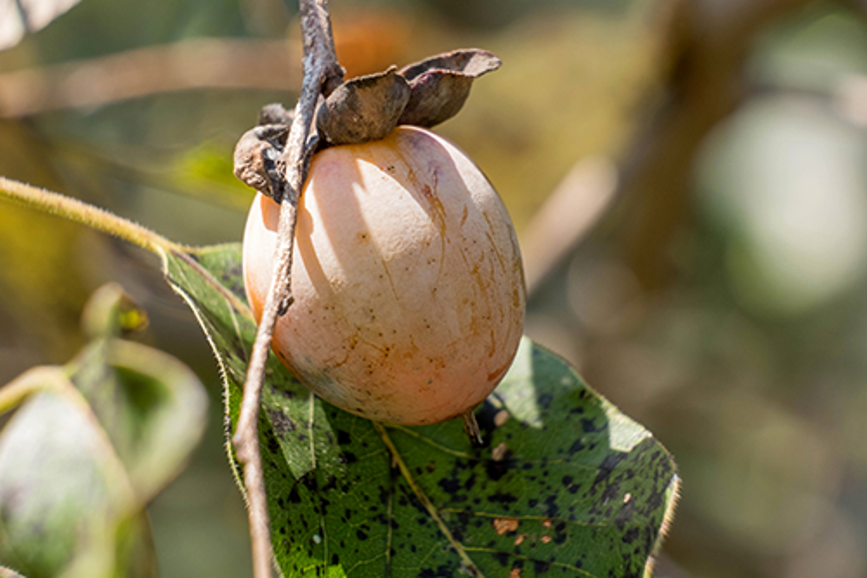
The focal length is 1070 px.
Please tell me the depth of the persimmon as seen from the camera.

The depth is 4.7 inches.

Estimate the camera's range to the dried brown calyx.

Its depth is about 5.0 inches.

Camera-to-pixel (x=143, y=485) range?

About 6.5 inches from the camera.

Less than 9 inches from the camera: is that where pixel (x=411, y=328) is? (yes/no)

Yes.

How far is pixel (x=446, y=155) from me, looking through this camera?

It's 5.1 inches away.

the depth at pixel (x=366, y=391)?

Close to 4.9 inches.

